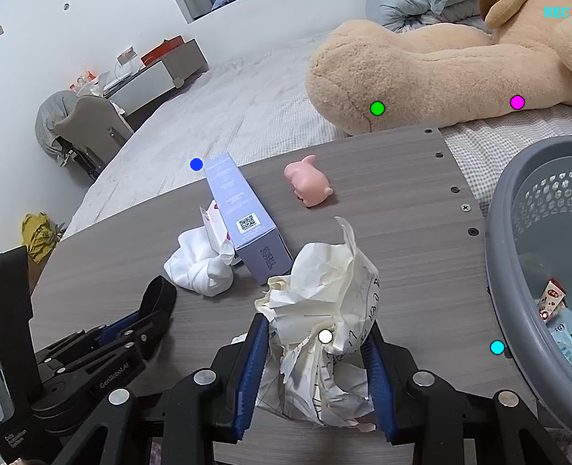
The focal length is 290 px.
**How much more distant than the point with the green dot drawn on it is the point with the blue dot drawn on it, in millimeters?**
about 295 mm

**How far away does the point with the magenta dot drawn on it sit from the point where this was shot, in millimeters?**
about 346 mm

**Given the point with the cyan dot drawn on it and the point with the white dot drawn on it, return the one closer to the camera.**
the point with the white dot drawn on it

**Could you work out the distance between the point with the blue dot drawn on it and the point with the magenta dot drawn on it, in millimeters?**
about 686 mm

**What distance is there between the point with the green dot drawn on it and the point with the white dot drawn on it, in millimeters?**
about 355 mm

